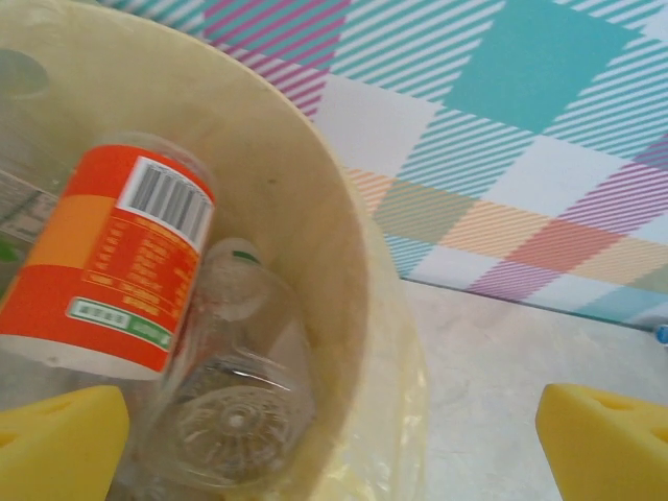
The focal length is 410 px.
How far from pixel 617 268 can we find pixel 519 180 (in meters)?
0.223

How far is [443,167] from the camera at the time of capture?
36.3cm

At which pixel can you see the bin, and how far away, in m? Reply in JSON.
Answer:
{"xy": [304, 199], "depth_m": 0.211}

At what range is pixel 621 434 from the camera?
0.223 feet

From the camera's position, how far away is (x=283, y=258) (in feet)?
0.808

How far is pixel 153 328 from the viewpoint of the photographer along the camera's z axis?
0.141 metres

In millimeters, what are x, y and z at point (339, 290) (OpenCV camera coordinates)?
(5, 17, 183)

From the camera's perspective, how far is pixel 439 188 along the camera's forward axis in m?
0.387

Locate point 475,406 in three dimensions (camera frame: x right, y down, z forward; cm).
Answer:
(17.0, 17.8, 47.0)

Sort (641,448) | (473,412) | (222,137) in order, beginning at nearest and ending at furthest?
1. (641,448)
2. (222,137)
3. (473,412)

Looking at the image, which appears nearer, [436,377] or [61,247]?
[61,247]

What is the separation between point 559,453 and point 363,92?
27.0 centimetres

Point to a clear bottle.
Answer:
[235, 408]

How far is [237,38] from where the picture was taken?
272 millimetres

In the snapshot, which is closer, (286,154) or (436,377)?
(286,154)

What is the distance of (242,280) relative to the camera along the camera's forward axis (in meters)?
0.198

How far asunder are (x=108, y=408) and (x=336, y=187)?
12.8 centimetres

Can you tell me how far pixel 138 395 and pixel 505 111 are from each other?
0.995ft

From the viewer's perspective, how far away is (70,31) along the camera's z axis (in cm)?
19.8
